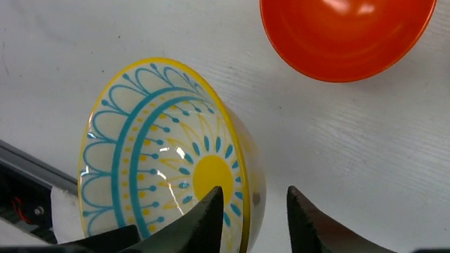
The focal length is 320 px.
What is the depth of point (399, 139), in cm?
27.0
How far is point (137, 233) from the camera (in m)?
0.209
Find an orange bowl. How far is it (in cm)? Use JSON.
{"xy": [345, 12], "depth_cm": 23.8}
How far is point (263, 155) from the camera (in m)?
0.322
